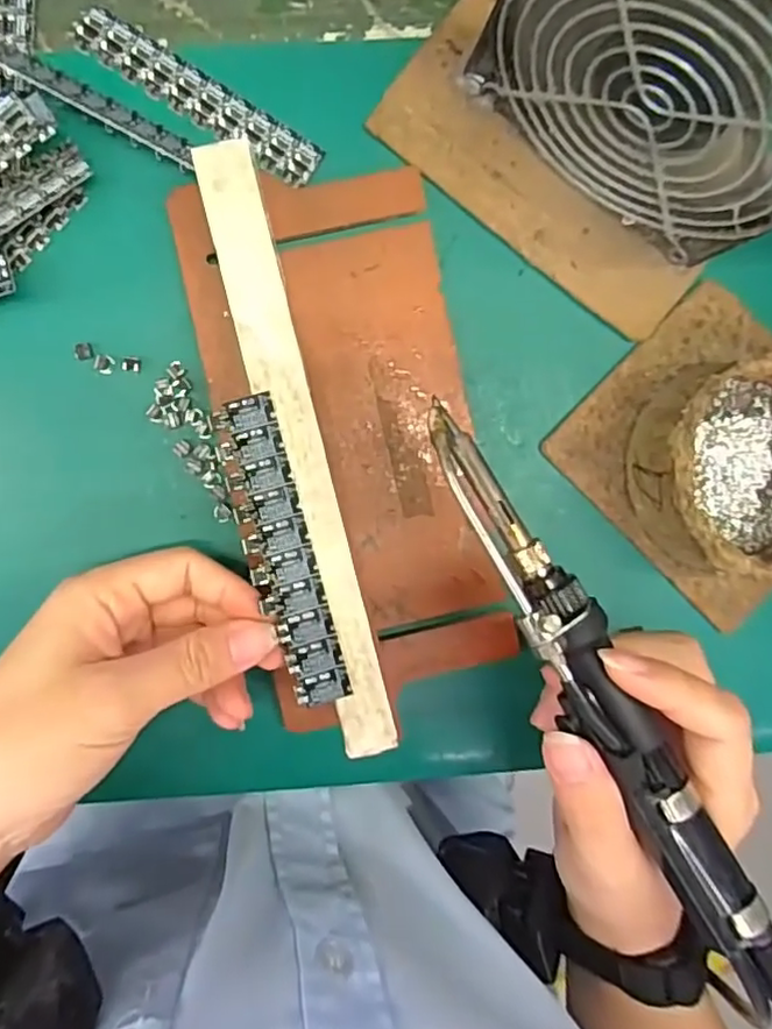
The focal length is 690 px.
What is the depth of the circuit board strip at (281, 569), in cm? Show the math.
Edge pixels: (235, 400), (321, 704)
Actual span ≈ 11.0 cm
Span in the image = √((321 − 235)² + (704 − 400)²) = 316 px
Depth = focal length × actual span ÷ span in the image = 690 × 11.0 ÷ 316 = 24.0 cm
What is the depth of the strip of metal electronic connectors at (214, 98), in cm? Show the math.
Edge pixels: (78, 17), (315, 174)
Actual span ≈ 11.4 cm
Span in the image = √((315 − 78)² + (174 − 17)²) = 284 px
Depth = focal length × actual span ÷ span in the image = 690 × 11.4 ÷ 284 = 27.7 cm
